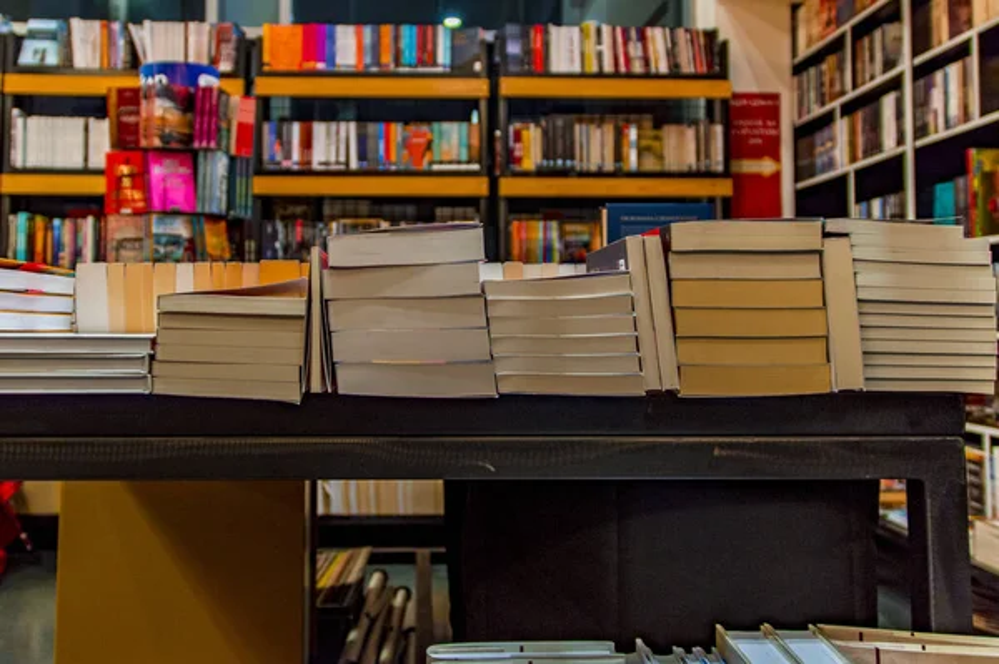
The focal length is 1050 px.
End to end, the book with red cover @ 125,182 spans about 20cm.
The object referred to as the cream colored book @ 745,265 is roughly 20cm long.
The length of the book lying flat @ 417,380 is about 21cm.
